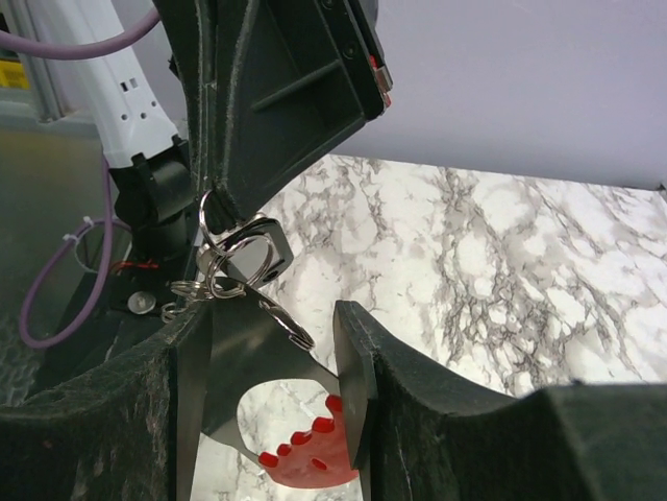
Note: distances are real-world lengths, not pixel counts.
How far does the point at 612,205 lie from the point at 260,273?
0.768m

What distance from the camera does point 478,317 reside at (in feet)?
1.790

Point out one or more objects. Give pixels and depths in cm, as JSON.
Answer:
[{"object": "red clip", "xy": [310, 459], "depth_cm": 16.1}, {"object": "dark-headed key", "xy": [262, 254], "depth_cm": 12.8}]

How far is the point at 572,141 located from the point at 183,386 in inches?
32.19

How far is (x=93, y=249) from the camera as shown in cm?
52.2

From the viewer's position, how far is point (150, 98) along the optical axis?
0.417 m

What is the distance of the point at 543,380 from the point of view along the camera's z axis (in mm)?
499

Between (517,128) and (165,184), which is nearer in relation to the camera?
(165,184)

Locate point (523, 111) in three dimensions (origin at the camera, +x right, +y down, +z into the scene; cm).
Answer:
(29.5, -21.8, 73.1)

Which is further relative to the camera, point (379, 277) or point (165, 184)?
point (379, 277)

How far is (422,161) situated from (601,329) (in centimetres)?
37.9

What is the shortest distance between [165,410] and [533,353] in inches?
20.02

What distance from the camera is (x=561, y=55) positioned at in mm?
672

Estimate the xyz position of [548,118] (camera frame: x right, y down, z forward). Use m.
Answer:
(0.338, -0.208, 0.742)

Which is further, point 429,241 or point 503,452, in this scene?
point 429,241

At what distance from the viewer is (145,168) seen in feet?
1.364

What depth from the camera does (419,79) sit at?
69.3 centimetres

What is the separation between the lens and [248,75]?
0.434 ft
